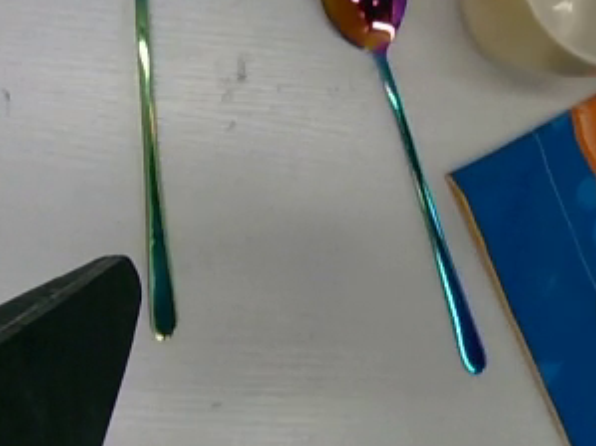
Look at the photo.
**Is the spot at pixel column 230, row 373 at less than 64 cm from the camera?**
yes

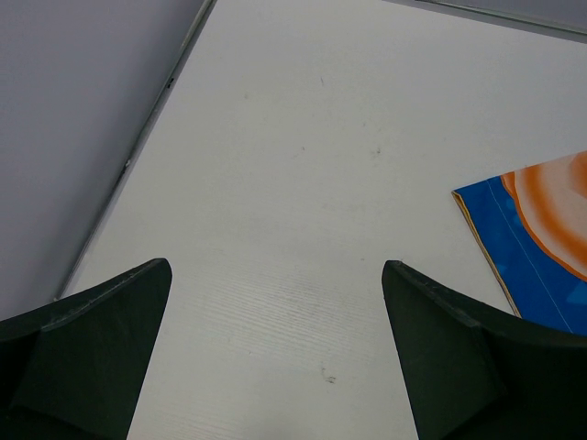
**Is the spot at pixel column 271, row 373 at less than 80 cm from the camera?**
yes

